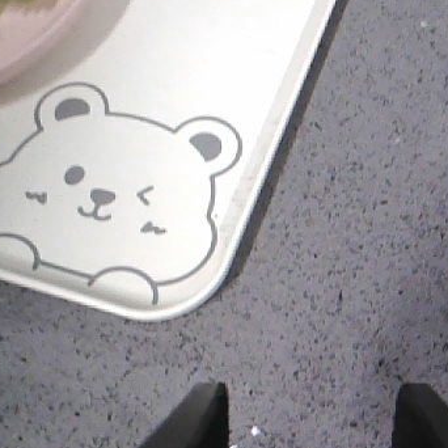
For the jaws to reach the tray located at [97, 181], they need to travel 9.7 centimeters left, 0.0 centimeters up and 19.4 centimeters forward.
